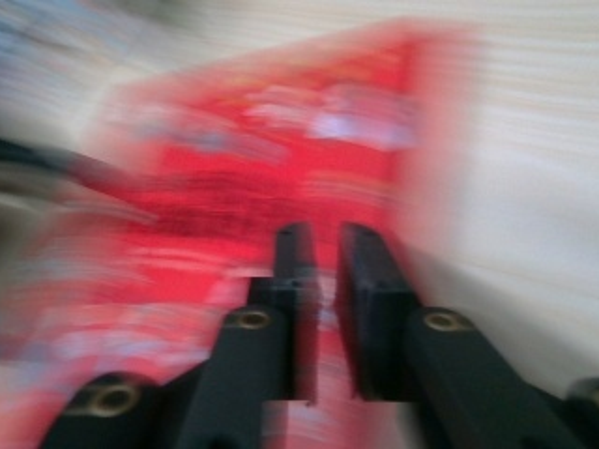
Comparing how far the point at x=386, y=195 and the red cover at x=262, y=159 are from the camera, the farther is the red cover at x=262, y=159.
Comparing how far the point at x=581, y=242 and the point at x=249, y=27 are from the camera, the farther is the point at x=249, y=27.
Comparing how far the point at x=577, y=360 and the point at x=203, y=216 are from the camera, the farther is the point at x=203, y=216.
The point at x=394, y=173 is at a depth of 12.1 cm.
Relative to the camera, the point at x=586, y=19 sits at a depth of 14.0 cm.
